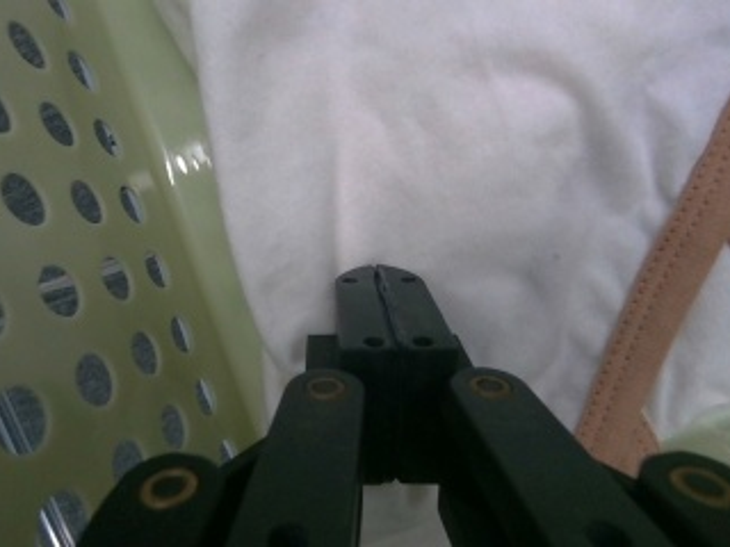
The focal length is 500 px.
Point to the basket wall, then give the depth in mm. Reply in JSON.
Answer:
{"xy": [23, 286], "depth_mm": 68}

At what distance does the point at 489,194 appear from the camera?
102 millimetres

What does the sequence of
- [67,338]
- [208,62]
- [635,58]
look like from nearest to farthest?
[67,338] < [208,62] < [635,58]

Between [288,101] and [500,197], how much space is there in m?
0.047

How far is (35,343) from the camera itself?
6.6cm

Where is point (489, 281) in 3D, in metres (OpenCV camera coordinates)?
(0.026, 0.002, 0.107)

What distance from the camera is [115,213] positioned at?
97 mm

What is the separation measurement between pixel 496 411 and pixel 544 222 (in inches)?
2.00

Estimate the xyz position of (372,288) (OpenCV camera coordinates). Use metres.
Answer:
(0.001, 0.003, 0.097)

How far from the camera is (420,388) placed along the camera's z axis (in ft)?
0.256

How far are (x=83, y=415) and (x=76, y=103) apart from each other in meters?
0.063

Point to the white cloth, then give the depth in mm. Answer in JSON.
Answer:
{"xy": [480, 137], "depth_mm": 101}

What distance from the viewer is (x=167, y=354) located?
0.325 feet

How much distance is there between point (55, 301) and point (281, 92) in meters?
0.057

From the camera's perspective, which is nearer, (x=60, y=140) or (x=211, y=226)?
(x=60, y=140)

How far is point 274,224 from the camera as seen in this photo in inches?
4.01

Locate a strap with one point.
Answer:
(696, 217)

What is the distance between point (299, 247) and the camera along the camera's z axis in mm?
103

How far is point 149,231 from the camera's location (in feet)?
0.355

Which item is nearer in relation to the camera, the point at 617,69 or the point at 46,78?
the point at 46,78
